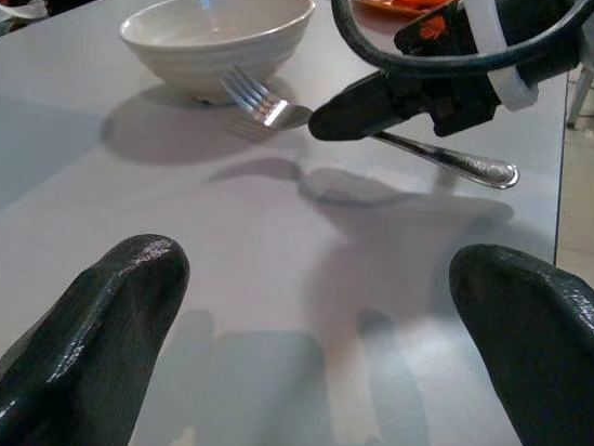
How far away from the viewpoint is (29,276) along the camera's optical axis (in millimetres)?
228

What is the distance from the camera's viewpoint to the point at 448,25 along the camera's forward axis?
0.635ft

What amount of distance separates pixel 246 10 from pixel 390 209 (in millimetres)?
260

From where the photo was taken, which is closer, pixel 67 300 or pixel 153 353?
pixel 67 300

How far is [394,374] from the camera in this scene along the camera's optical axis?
0.577 feet

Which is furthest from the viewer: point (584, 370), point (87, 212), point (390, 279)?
point (87, 212)

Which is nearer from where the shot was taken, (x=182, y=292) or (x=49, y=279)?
(x=182, y=292)

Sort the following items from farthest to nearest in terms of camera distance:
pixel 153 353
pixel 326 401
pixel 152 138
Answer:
pixel 152 138 > pixel 326 401 > pixel 153 353

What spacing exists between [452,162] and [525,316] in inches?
7.64

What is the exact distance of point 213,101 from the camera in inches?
14.11

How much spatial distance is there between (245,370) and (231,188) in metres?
0.126

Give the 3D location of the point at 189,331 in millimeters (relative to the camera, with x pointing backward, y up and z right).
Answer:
(-195, -48, -47)

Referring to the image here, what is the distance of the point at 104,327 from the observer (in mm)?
66

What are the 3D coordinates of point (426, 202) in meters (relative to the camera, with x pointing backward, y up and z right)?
(-0.252, 0.011, 0.073)

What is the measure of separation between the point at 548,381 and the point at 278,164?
235 millimetres

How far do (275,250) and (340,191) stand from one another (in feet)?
0.198

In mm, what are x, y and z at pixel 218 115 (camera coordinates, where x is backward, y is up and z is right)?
(-351, 86, -63)

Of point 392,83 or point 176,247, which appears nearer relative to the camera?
point 176,247

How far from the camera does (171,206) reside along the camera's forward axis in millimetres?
265

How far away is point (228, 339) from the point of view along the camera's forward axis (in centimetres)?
19.1

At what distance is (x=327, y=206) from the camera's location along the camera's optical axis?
25.5 centimetres

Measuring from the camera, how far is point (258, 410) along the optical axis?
0.548ft

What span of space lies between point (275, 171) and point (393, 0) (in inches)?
13.03
